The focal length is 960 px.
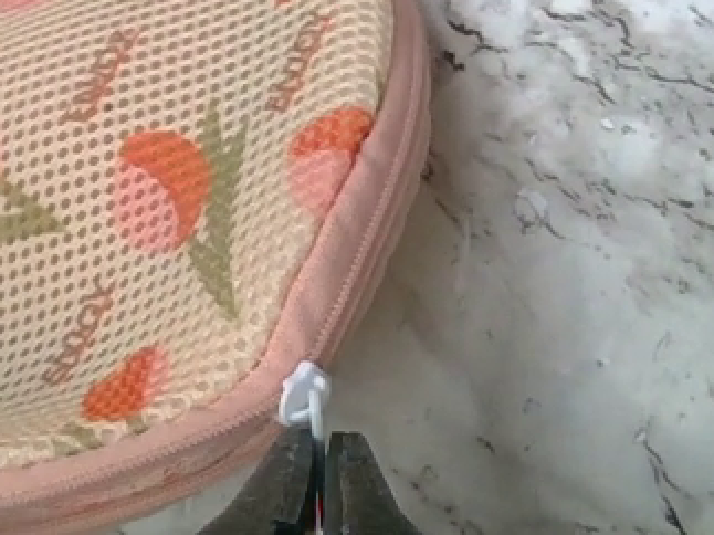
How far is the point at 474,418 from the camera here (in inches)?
7.36

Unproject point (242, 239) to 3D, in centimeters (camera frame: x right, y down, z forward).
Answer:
(-2.0, -0.5, 16.6)

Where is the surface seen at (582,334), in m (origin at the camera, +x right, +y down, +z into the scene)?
(0.041, 0.012, 0.175)

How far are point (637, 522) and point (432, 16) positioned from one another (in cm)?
11.3

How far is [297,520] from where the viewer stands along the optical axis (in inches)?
4.13

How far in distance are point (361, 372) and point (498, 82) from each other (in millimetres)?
67

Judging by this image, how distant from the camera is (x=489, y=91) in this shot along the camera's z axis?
19.6 centimetres

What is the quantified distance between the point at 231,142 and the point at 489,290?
2.26 inches

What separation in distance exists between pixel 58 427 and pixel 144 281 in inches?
1.17

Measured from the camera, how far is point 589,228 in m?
0.177

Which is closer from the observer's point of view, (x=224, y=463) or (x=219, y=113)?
(x=224, y=463)

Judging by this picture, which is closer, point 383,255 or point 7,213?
point 383,255

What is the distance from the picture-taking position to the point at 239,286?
16.1cm

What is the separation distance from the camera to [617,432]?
168 millimetres

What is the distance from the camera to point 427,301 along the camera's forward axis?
19.8 centimetres

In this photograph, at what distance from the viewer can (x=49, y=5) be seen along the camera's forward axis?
0.215m

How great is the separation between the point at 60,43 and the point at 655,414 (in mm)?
141

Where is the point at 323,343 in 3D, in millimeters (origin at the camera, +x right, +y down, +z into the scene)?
(-5, 13, 156)

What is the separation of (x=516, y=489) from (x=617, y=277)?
4.4 centimetres

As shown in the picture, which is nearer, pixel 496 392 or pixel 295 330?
pixel 295 330

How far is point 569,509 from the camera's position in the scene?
0.171 m
